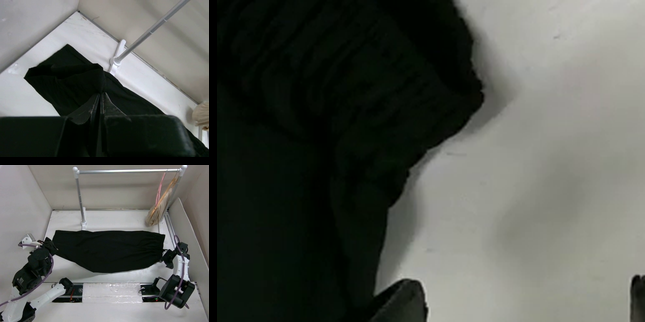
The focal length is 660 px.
### Please determine how far apart the point at x=587, y=258 and the gathered waistband seen at x=264, y=17 are.
A: 0.109 m
B: 0.055 m
A: 0.109 m

### depth from camera for the point at x=506, y=182
A: 0.828 m
B: 0.087 m
C: 0.184 m
D: 0.391 m
C: 0.184 m

### Checking: how far is the point at x=490, y=22 from my camera right now?
A: 0.088 m
B: 0.166 m
C: 0.047 m
B: 0.166 m

